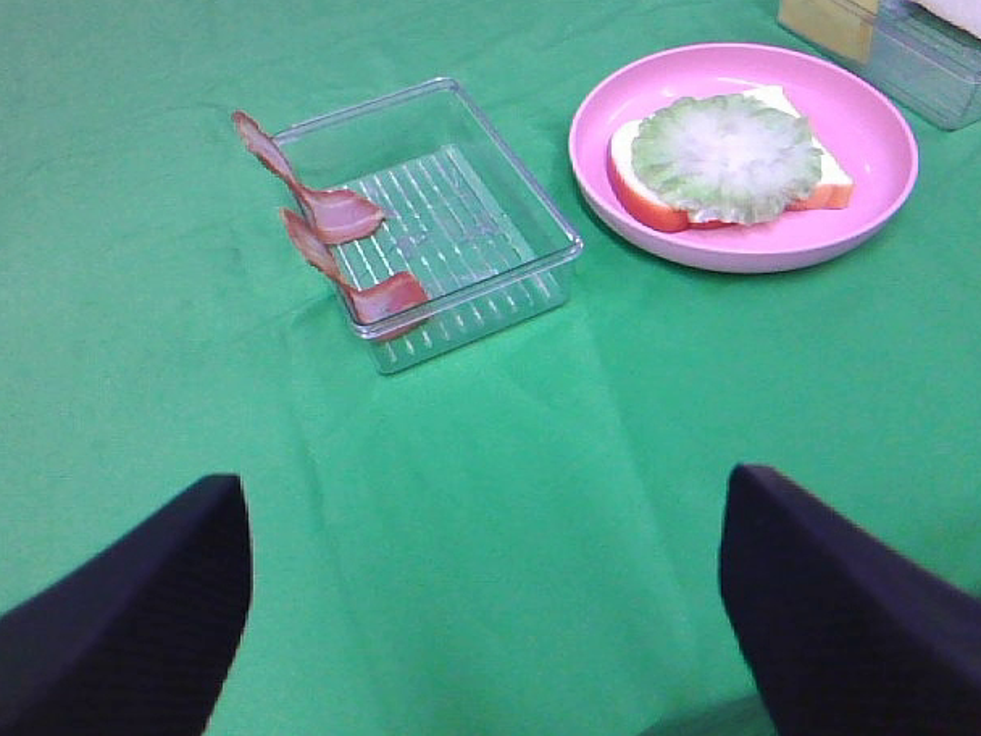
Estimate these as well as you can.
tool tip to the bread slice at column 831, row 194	0.438 m.
